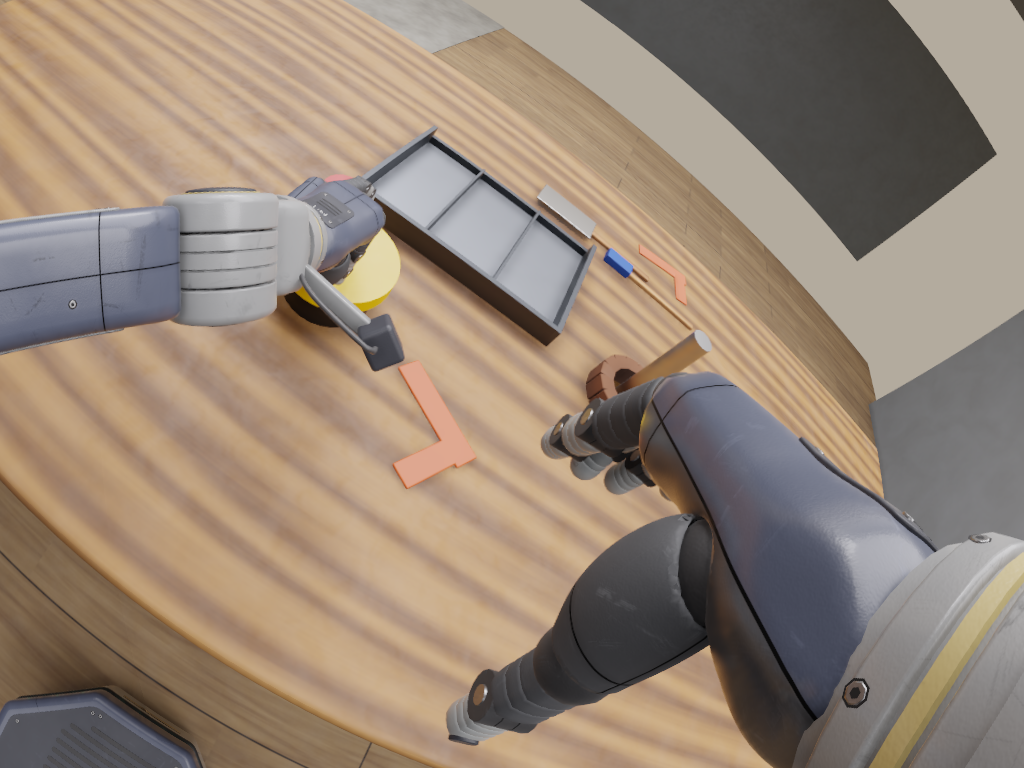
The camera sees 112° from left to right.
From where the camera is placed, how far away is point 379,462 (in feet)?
1.675

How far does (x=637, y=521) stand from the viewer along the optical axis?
657 mm

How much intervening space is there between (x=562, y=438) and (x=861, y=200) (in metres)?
8.409

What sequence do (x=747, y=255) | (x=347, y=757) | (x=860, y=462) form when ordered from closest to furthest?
1. (x=347, y=757)
2. (x=860, y=462)
3. (x=747, y=255)

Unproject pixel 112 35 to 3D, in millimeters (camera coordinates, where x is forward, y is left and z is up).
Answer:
(551, 659, 575)

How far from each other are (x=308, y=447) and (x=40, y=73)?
2.364ft

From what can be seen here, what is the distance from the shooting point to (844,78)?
5207 millimetres

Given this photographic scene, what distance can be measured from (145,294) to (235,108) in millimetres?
609

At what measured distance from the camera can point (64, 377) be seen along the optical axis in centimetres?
36.4

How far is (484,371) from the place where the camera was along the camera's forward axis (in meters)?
0.640

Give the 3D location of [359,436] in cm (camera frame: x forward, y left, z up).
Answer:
(51.2, 15.3, -5.3)

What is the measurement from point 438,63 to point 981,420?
4.147m

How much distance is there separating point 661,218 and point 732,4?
4704 millimetres

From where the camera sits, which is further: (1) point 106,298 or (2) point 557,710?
(1) point 106,298

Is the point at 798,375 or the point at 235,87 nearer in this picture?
the point at 235,87

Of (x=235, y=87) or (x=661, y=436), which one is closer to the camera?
(x=661, y=436)

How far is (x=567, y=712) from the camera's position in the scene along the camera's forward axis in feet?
1.565

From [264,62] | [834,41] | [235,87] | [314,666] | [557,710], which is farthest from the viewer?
[834,41]

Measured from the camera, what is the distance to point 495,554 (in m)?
0.529

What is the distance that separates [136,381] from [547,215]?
2.285 ft

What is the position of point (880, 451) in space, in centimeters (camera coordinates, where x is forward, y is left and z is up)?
(358.2, -304.4, -55.8)

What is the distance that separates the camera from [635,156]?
3.513m

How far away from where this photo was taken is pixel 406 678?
0.418 m
